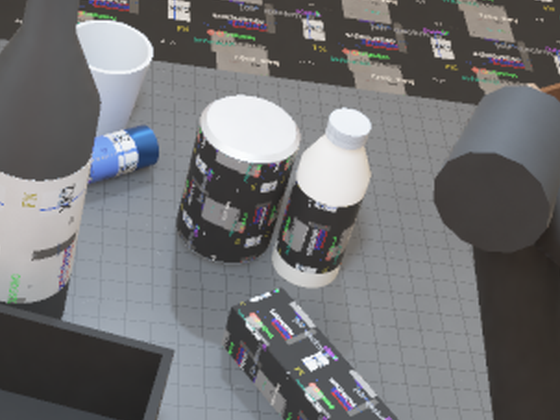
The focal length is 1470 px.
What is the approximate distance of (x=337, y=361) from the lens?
1006mm

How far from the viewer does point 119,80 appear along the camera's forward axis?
1125 millimetres

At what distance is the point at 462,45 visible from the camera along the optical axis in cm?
272.8

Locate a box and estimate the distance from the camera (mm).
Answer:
(335, 413), 971 mm

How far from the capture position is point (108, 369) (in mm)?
946

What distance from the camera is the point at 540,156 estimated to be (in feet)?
2.199

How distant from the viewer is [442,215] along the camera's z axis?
27.25 inches

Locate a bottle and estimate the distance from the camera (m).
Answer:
[32,145], 0.891 m

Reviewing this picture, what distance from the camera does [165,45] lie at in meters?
2.525

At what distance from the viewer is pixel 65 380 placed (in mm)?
959
